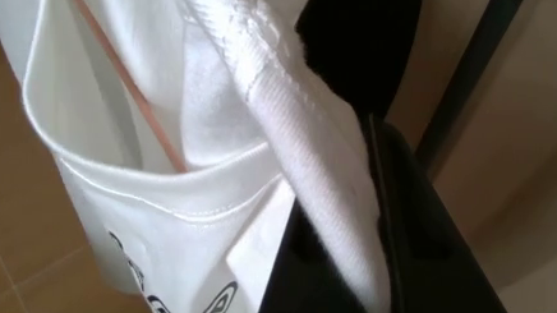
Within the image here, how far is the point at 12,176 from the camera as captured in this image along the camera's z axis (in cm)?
130.9

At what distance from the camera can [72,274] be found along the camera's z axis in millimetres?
1159

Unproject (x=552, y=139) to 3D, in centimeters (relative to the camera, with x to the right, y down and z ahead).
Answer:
(40.3, -2.4, 56.4)

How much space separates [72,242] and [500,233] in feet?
3.582

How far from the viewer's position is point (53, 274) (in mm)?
1157

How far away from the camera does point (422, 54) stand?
71.5 centimetres

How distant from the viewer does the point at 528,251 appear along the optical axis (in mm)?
699

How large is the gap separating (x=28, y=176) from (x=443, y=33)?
123.3 cm

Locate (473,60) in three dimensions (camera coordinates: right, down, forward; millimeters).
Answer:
(141, -70, 284)

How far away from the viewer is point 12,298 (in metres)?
1.117

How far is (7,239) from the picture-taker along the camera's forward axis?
120.0cm

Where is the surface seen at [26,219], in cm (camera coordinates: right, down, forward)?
(-69.9, 17.4, 123.6)

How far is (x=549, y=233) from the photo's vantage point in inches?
25.11

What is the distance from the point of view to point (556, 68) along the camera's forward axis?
1.688ft
